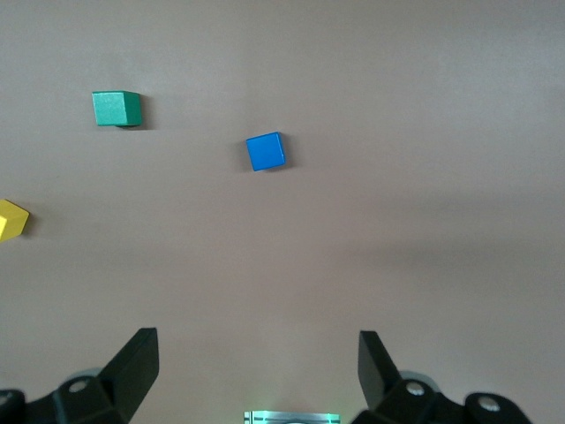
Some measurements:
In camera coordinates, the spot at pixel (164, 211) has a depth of 59.2 cm.
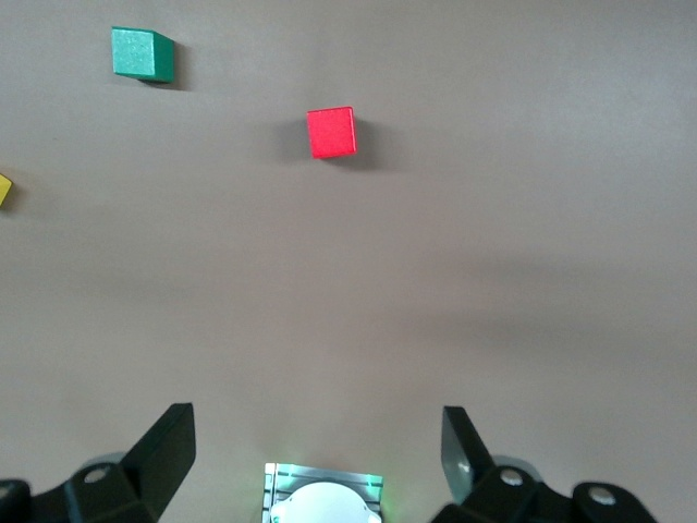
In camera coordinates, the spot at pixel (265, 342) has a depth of 62.6 cm.
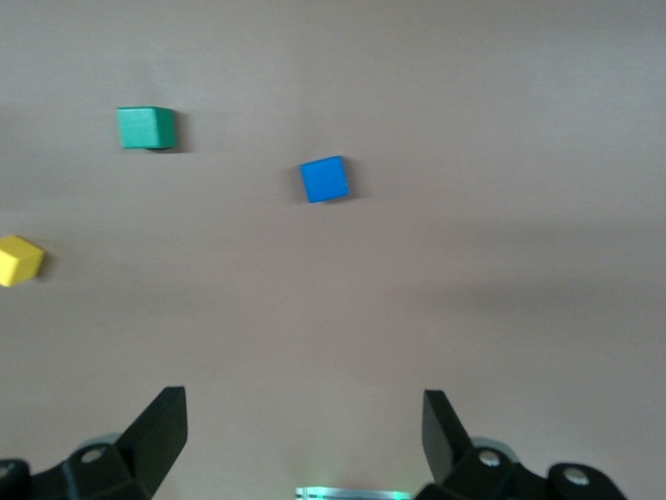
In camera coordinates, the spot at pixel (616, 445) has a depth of 62.7 cm.
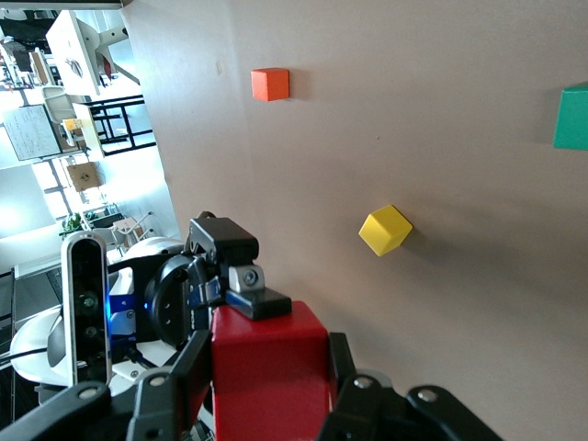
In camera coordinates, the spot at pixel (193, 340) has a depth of 14.6 cm.
